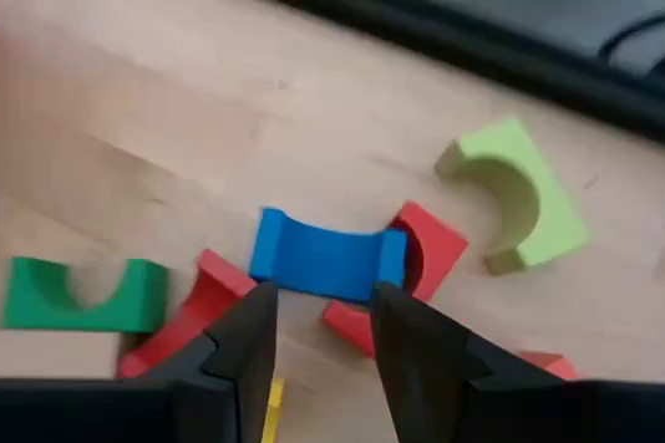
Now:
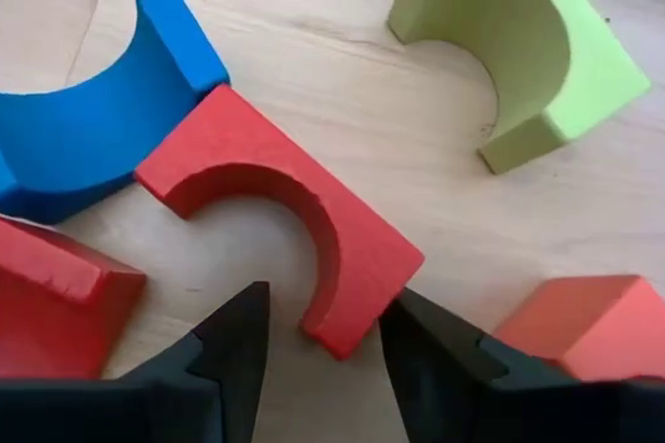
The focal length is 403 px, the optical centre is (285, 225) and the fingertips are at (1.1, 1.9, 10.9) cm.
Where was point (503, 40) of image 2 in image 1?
[507, 192]
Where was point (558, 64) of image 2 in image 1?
[532, 218]
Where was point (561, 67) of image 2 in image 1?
[532, 221]
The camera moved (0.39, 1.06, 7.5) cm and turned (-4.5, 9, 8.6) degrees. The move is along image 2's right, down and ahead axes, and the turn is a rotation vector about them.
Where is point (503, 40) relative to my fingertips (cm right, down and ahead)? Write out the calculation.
In image 1: (507, 192)
Lens distortion: small
Corrected for the turn = (507, 192) rotated by (4.5, -9, -8.6) degrees = (424, 137)
Shift in y = 137 - 40 = 97 px
Pixels from centre = 137 - 225 = -88 px
Depth = (focal length · move down - pixels from centre · move ahead) / shift = (403 · 1.06 - (-88) · 7.5) / 97 = (427.18 - (-660)) / 97 = 1087.18 / 97 = 11.2 cm
Right of the camera ≈ 6.2 cm
Down from the camera ≈ -5.2 cm
From the fingertips = (right, down, depth) - fingertips = (6.2, -5.2, 11.2) - (1.1, 1.9, 10.9) = (5.1, -7.1, 0.3) cm
Between the fingers? no
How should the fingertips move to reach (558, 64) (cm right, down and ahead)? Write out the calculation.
In image 1: (532, 218)
Lens distortion: small
Corrected for the turn = (532, 218) rotated by (4.5, -9, -8.6) degrees = (448, 158)
Shift in x = 448 - 558 = -110 px
Pixels from centre = 448 - 285 = 163 px
Depth = (focal length · move right - pixels from centre · move ahead) / shift = (403 · 0.39 - 163 · 7.5) / (-110) = (157.17 - 1222.5) / (-110) = -1065.33 / (-110) = 9.7 cm
Right of the camera = (x - centre x) · depth / focal length = (558 - 285) · 9.7 / 403 = 6.6 cm
Down from the camera = (y - centre y) · depth / focal length = (64 - 225) · 9.7 / 403 = -3.9 cm
From the fingertips = (right, down, depth) - fingertips = (6.6, -3.9, 9.7) - (1.1, 1.9, 10.9) = (5.5, -5.8, -1.2) cm
Between the fingers? no
